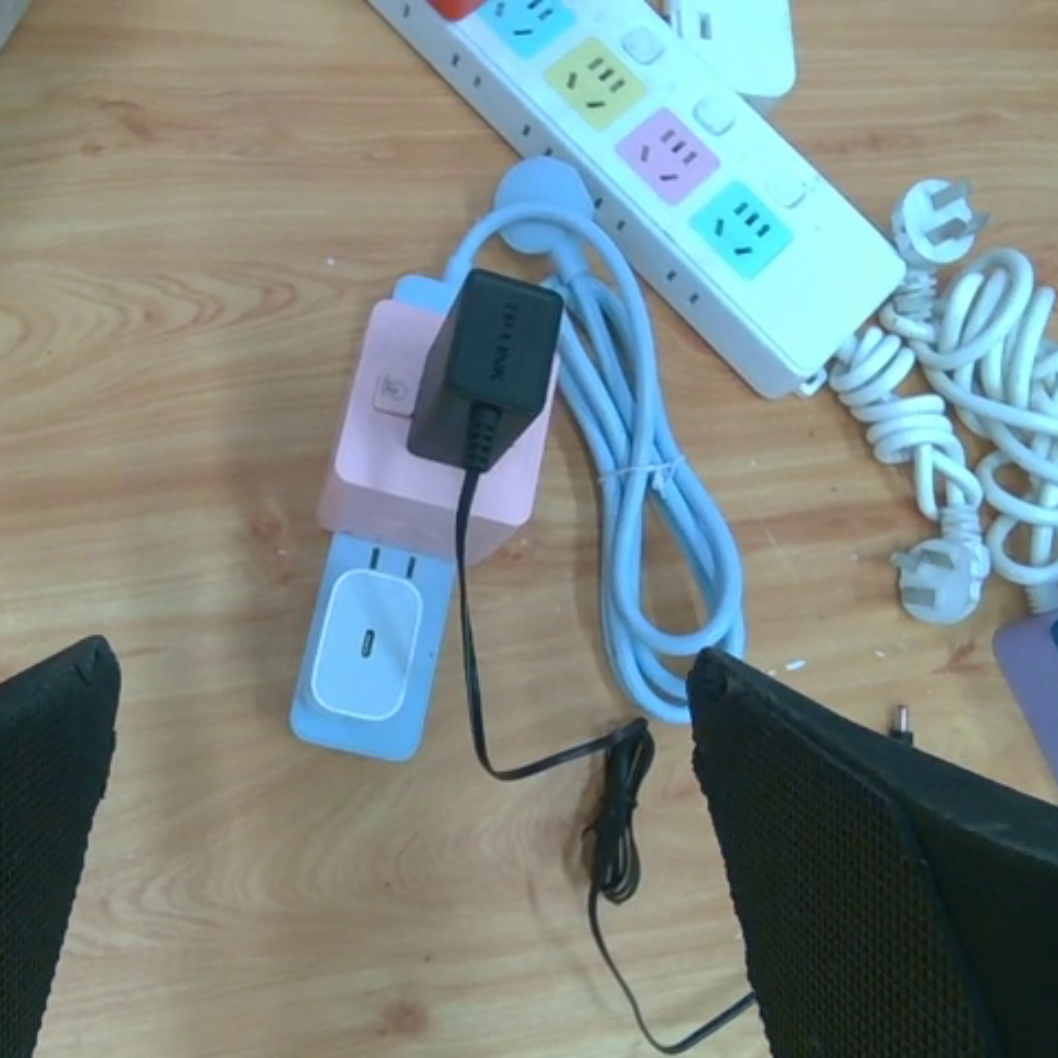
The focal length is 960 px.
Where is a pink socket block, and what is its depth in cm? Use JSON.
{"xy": [389, 494], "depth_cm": 27.3}
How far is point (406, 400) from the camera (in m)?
0.28
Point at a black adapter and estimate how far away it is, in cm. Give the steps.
Position in the image: (486, 380)
Endpoints: (461, 469), (515, 280)
Span in pixels = √((515 - 461)² + (469 - 280)²) = 197 px
Physical span ≈ 4.9 cm
Distance = focal length · physical span / span in pixels = 960 · 4.9 / 197 = 23.9 cm
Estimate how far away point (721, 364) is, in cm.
39.8
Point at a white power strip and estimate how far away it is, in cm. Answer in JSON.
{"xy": [739, 232], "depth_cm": 37.8}
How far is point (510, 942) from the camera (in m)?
0.33
